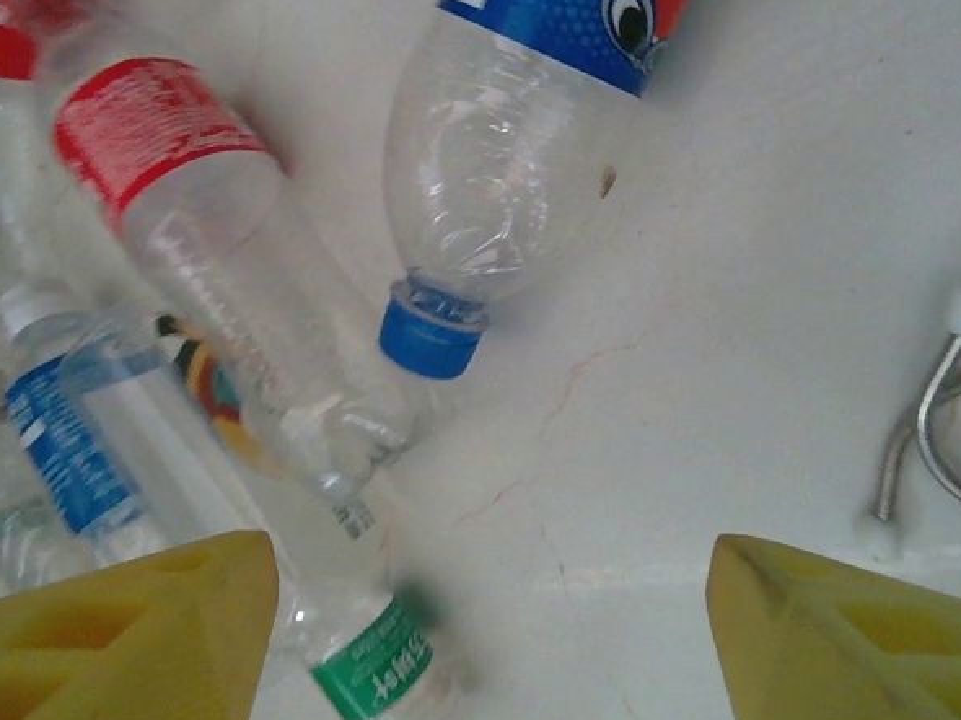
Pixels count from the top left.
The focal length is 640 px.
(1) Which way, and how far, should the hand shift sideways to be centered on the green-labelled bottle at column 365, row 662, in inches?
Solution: 1.8 to the left
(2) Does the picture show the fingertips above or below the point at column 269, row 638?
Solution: above
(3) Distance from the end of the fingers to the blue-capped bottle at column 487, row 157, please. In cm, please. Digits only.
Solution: 9.8
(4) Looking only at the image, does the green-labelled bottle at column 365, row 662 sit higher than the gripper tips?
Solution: no
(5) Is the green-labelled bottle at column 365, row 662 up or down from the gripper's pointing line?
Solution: down
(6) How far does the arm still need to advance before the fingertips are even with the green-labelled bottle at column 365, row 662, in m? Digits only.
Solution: 0.084
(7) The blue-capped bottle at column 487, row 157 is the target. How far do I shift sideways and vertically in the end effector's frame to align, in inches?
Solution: 0.1 to the left, 1.6 up
